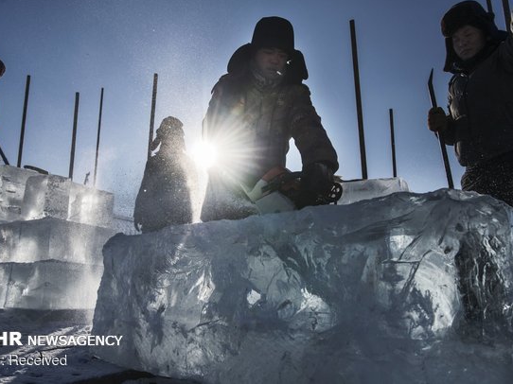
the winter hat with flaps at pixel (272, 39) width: 0.3 m.
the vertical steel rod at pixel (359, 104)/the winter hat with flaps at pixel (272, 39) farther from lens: The vertical steel rod.
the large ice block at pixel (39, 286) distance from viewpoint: 2.6 m.
